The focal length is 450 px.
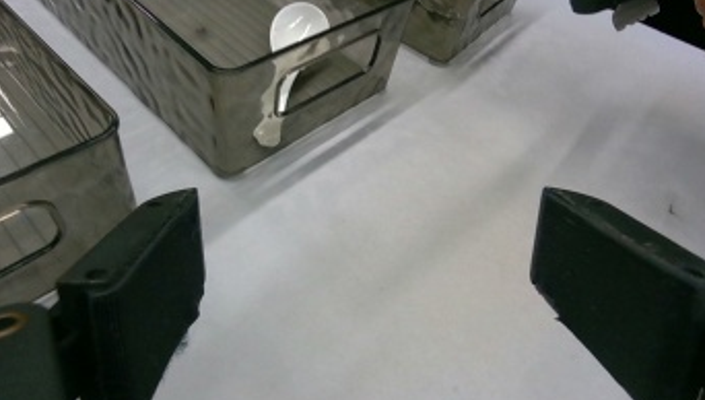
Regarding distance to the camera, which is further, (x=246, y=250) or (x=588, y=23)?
(x=588, y=23)

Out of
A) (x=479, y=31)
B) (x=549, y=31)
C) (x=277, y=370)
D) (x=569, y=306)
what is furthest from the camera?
(x=549, y=31)

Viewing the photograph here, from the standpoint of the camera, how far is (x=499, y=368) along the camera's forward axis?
21.6 cm

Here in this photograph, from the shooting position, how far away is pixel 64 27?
0.306m

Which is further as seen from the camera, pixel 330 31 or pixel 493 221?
pixel 493 221

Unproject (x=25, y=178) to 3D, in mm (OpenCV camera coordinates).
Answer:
(-109, -7, 144)

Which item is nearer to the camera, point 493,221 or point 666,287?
point 666,287

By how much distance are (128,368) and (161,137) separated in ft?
0.724

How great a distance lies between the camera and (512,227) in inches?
10.66

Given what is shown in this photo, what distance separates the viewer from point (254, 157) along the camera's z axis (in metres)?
0.253

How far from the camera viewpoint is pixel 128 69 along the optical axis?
263 mm

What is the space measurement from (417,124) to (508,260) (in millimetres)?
112

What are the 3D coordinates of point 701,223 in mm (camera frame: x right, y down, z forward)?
(231, 15, 304)

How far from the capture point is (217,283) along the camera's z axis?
214 mm

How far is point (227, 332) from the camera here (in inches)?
7.90

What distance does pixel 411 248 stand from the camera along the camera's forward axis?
24.8 cm

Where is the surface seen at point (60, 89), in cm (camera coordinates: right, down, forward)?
(-13.2, -5.0, 19.4)

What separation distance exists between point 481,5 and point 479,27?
0.037 meters

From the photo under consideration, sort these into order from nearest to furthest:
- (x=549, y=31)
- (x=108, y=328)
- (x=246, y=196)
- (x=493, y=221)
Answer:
(x=108, y=328) → (x=246, y=196) → (x=493, y=221) → (x=549, y=31)

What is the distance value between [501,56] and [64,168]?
350 millimetres

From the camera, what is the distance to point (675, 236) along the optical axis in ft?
0.959

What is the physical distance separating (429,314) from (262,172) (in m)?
0.122

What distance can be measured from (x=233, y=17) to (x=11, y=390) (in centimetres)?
34.8
